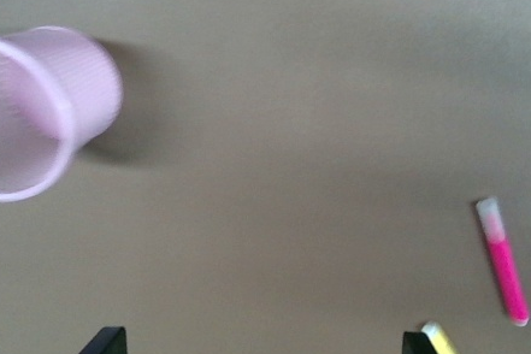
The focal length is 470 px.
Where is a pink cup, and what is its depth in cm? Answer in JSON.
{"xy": [3, 110], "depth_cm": 31.0}
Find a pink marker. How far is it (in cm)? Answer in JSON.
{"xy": [500, 249], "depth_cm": 38.7}
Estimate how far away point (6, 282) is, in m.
0.389
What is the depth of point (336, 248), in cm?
38.8
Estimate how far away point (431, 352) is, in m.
0.134
